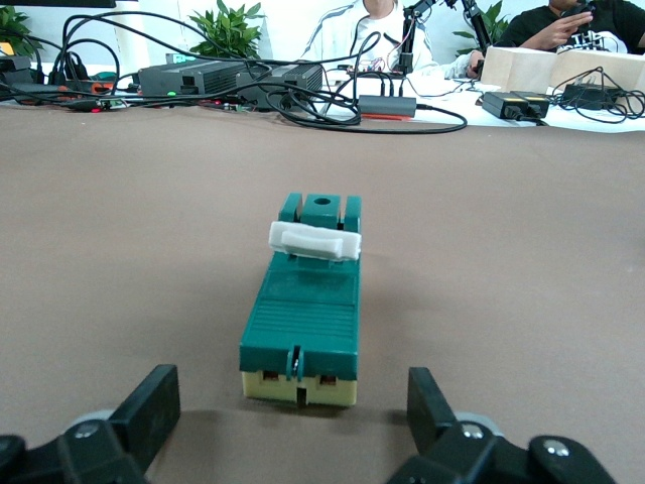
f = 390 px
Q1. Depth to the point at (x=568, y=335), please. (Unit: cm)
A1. approx. 18.8cm

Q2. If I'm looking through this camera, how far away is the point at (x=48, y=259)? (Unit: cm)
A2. approx. 23.7cm

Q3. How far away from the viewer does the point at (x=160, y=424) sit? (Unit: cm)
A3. approx. 13.4cm

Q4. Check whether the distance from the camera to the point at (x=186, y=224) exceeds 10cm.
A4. yes

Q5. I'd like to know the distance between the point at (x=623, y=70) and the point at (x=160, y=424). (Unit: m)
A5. approx. 0.967m

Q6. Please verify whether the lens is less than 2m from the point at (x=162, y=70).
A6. yes

